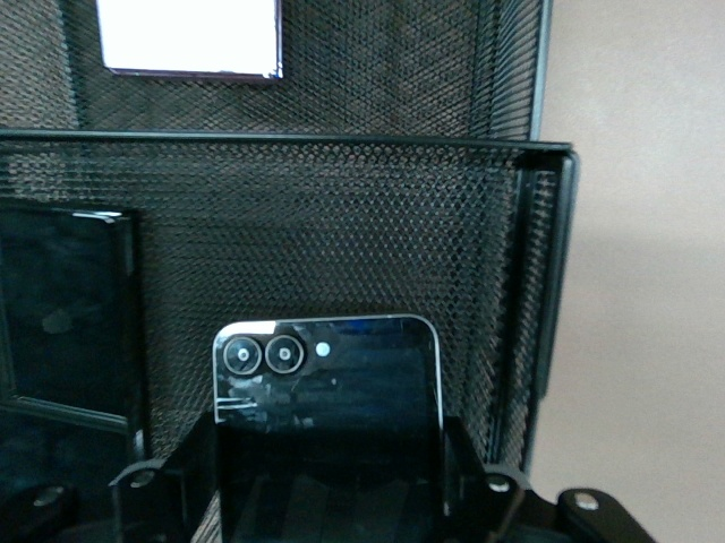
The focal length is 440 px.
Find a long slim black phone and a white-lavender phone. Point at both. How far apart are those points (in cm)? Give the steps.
Long slim black phone: pixel (64, 328), depth ≈ 15.7 cm
White-lavender phone: pixel (189, 37), depth ≈ 17.6 cm
Difference across the image ≈ 12.2 cm
Depth difference = 17.6 − 15.7 = 1.9 cm
Total distance = √(difference across the image² + depth difference²) = √(12.2² + 1.9²) = 12.3 cm
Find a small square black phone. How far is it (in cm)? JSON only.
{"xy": [326, 373], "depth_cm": 14.5}
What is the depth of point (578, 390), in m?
0.297
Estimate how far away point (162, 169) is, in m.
0.256
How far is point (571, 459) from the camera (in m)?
0.311
